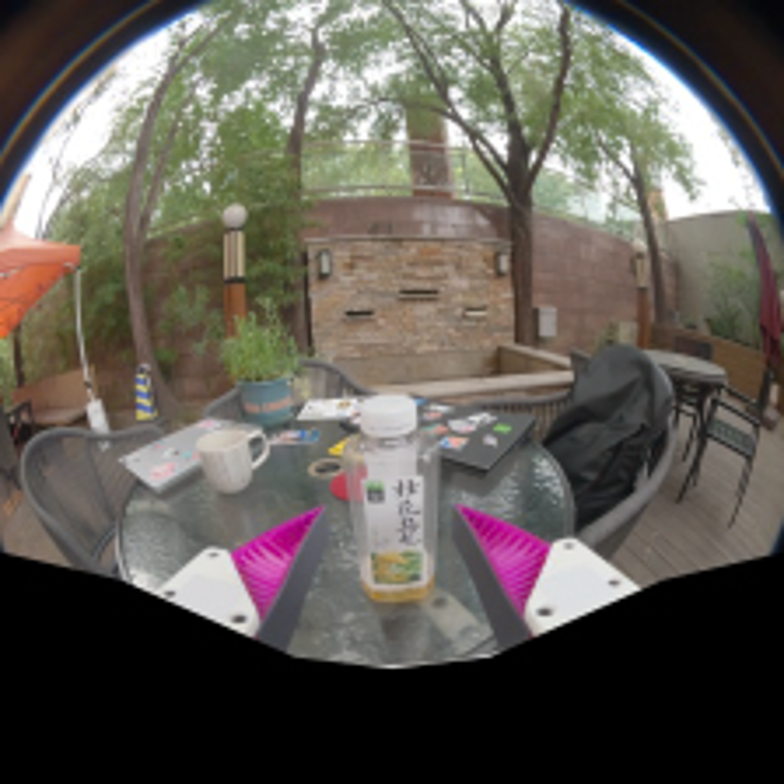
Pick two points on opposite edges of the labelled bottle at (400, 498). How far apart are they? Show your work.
Physical size ≈ 6.1 cm
Opposite edges: (351, 498), (435, 498)
Apparent size = 435 - 351 = 84 px
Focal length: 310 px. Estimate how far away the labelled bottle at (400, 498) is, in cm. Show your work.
Depth = focal length × physical size / apparent size = 310 × 6.1 / 84 = 22.5 cm
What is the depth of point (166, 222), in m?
2.264
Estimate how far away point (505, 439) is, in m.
0.525
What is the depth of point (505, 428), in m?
0.566
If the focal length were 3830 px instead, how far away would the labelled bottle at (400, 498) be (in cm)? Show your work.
Depth = focal length × physical size / apparent size = 3830 × 6.1 / 84 = 278.1 cm
